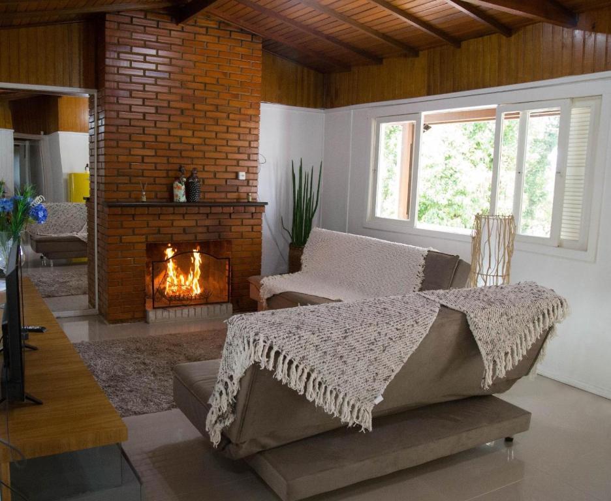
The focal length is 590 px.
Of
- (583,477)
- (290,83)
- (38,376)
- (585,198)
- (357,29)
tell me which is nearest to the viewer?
(38,376)

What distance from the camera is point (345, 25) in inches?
200

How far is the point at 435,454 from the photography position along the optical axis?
268cm

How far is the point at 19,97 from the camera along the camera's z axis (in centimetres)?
500

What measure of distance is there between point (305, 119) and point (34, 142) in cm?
280

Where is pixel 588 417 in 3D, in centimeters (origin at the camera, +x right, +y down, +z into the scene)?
(172, 102, 357)

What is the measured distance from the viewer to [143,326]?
17.4 feet

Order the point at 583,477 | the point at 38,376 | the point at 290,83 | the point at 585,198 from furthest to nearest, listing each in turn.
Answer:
1. the point at 290,83
2. the point at 585,198
3. the point at 583,477
4. the point at 38,376

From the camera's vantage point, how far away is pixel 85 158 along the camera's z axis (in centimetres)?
546

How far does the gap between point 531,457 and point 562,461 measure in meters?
0.15

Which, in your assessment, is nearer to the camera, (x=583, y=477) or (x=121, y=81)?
(x=583, y=477)

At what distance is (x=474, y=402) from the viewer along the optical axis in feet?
9.98

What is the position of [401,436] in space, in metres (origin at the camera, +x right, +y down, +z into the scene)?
(0.43, 0.83, 2.63)

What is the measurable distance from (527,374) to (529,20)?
8.68ft

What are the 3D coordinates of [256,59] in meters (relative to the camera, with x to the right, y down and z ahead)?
(-0.47, -1.86, 5.73)

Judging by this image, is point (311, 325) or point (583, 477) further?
point (583, 477)

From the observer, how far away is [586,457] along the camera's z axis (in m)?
3.03

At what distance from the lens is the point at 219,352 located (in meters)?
4.53

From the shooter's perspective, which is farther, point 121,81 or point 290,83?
point 290,83

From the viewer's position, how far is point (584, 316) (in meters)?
4.07

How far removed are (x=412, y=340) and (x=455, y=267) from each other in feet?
6.71

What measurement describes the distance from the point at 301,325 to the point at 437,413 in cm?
103

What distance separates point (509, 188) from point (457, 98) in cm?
93
